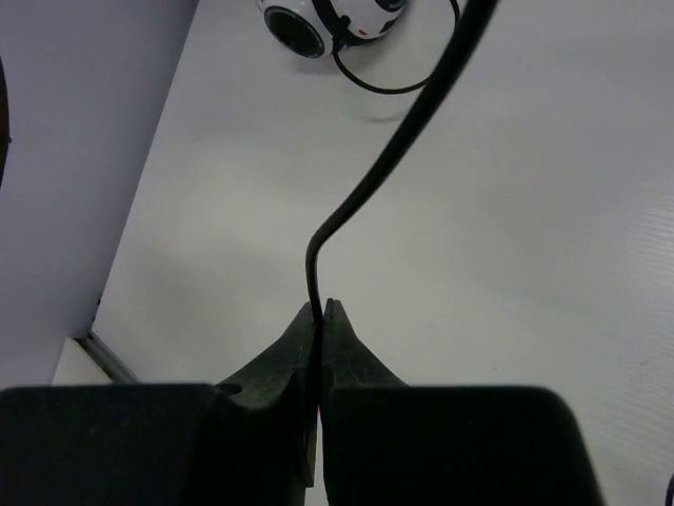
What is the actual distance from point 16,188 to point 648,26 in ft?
2.470

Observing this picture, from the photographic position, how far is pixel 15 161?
0.594 m

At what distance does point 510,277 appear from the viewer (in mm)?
287

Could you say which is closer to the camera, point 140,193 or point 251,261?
point 251,261

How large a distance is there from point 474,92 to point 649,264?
0.179 metres

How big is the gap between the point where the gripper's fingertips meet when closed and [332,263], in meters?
0.237

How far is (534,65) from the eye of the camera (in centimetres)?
30.5

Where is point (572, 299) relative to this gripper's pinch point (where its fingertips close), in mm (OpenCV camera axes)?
(153, 9, 112)

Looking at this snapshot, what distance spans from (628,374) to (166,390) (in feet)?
0.909

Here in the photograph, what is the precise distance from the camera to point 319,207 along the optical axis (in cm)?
40.9

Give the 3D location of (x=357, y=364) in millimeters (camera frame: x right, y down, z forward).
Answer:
(4, 23, 87)

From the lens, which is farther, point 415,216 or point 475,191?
point 415,216

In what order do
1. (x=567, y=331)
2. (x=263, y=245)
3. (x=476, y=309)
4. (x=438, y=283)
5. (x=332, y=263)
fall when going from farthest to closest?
(x=263, y=245) → (x=332, y=263) → (x=438, y=283) → (x=476, y=309) → (x=567, y=331)

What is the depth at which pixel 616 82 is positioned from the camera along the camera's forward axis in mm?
270

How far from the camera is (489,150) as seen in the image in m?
0.314

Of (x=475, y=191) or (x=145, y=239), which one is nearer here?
(x=475, y=191)

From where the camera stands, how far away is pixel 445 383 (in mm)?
300

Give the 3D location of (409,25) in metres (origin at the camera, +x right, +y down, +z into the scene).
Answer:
(0.066, -0.215, 0.386)

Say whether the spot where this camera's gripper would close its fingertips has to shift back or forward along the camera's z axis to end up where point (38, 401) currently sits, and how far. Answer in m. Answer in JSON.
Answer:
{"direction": "back", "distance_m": 0.117}

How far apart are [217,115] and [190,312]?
0.863 ft

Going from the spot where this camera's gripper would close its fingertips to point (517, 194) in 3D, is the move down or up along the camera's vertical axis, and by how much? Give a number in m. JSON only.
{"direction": "up", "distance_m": 0.063}

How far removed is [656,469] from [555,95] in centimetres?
24.0

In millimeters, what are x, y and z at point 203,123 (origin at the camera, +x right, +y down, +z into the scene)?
(-187, -183, 574)

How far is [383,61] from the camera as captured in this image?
39.6 centimetres

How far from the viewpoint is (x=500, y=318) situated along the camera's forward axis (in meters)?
0.285

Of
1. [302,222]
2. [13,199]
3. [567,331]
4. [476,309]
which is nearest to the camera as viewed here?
[567,331]

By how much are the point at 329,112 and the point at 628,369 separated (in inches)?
13.21
